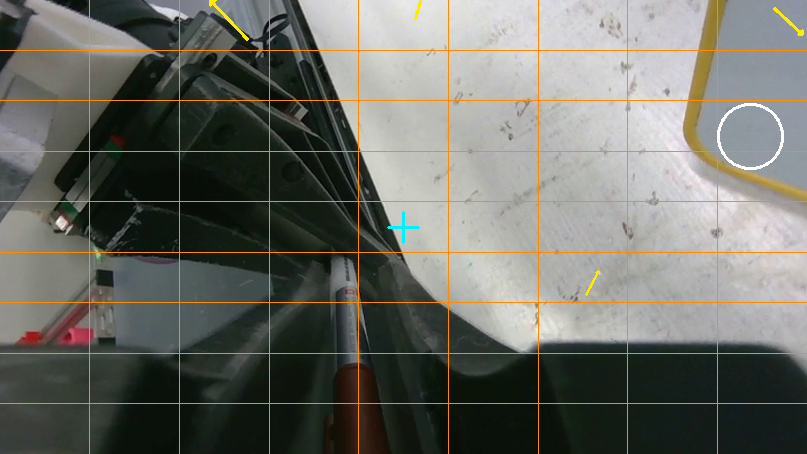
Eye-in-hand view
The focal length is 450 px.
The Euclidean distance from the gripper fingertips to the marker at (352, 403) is 6 cm.
